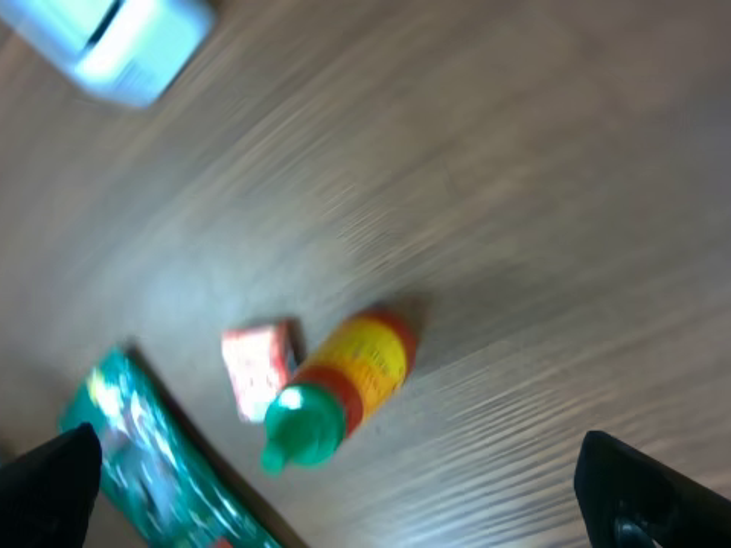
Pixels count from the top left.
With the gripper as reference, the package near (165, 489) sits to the left.
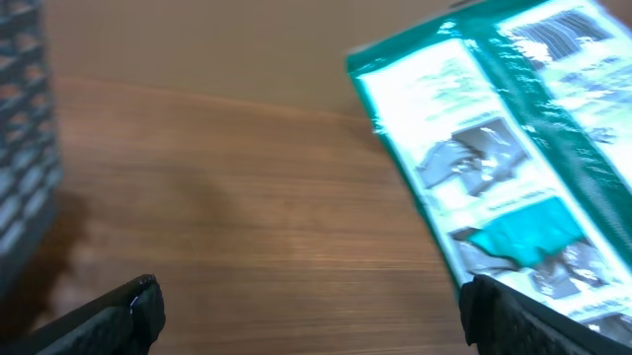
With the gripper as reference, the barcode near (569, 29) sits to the right.
